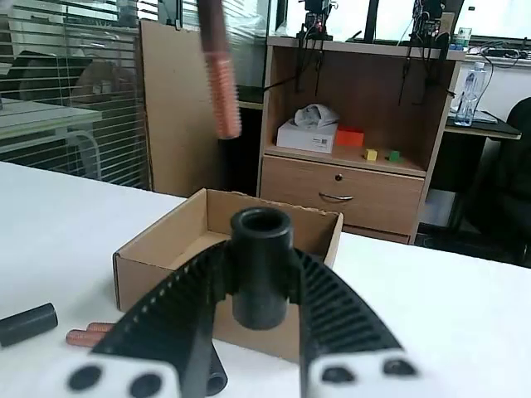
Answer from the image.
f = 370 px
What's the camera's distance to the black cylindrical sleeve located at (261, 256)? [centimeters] About 11.8 cm
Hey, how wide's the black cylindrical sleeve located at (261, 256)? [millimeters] About 18 mm
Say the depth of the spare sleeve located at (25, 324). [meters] About 0.255 m
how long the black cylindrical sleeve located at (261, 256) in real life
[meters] About 0.043 m
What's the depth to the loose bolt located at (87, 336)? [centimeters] About 25.8 cm
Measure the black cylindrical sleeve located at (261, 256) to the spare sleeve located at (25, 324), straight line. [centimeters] About 22.5 cm
